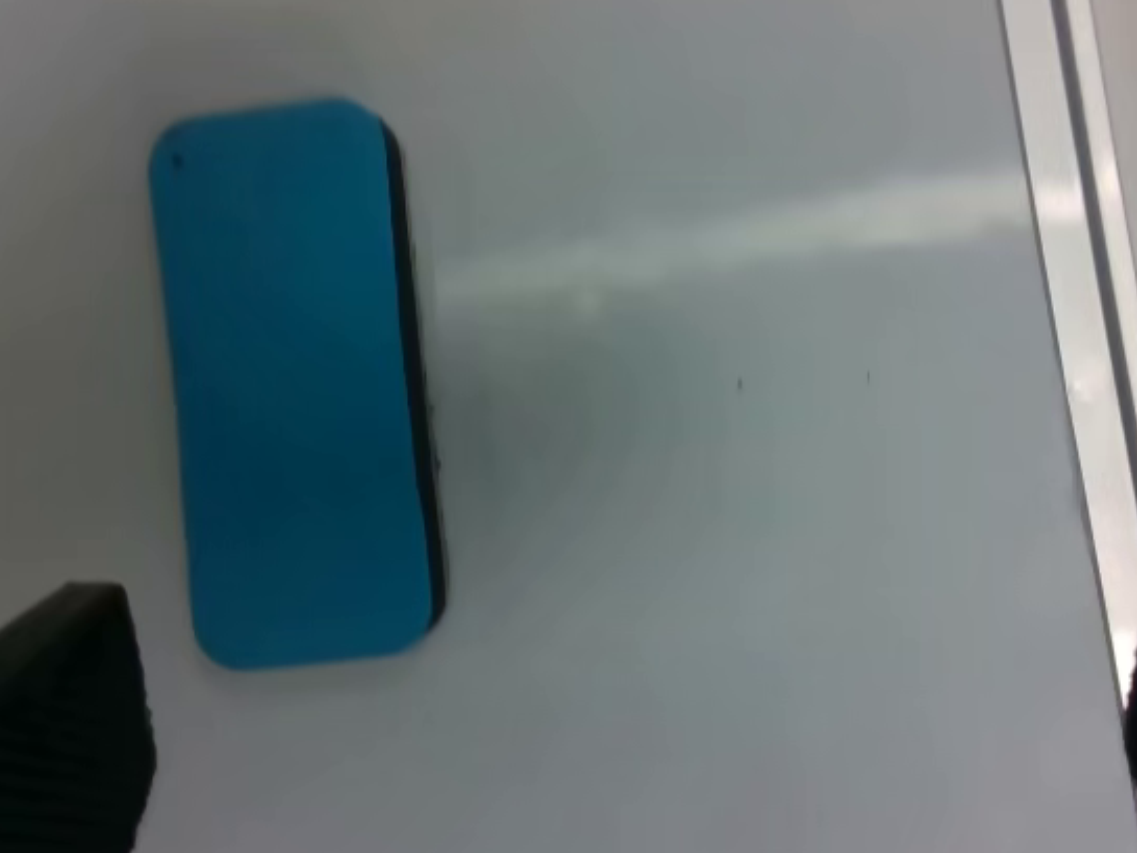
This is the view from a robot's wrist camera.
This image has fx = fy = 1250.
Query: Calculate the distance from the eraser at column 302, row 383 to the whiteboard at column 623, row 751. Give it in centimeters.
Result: About 9.8cm apart.
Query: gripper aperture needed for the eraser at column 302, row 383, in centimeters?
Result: Somewhere near 5.2cm.
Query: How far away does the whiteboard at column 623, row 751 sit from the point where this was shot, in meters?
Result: Its depth is about 0.251m.
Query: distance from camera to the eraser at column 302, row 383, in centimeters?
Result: 25.8cm or so.
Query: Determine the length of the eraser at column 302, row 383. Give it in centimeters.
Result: Roughly 11.3cm.
